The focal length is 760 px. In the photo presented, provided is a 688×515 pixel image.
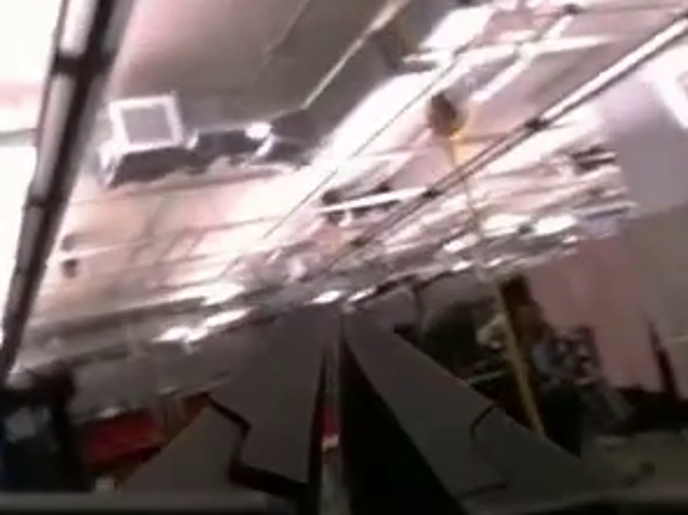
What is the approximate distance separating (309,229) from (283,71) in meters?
1.507

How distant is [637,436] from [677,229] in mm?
992

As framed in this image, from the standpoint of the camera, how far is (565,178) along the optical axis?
4.261m

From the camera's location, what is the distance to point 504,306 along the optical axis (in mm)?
4109

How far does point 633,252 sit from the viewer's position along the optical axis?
12.652 ft

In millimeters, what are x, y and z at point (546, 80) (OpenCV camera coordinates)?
(927, -826, 3546)

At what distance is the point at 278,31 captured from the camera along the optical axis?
8.865 ft

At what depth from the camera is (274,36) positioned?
271.1 cm

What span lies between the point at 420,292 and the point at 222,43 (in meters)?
2.091

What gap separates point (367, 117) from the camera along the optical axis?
3.381 meters

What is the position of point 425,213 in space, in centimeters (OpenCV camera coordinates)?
(45.3, -25.9, 437.5)

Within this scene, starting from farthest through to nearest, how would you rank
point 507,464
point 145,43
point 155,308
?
1. point 155,308
2. point 145,43
3. point 507,464

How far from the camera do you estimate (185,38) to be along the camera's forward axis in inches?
100.99

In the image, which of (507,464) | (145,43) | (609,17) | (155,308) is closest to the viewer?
(507,464)

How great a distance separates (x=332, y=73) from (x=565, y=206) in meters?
1.788

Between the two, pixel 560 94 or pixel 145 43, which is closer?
pixel 145 43

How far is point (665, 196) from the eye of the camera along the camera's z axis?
3.792 metres

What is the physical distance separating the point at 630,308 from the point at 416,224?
47.37 inches

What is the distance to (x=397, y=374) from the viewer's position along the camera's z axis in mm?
85

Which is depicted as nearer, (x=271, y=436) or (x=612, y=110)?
(x=271, y=436)

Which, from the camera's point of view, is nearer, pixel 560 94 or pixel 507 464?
pixel 507 464

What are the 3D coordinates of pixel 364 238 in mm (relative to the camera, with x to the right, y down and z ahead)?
(108, -113, 4443)
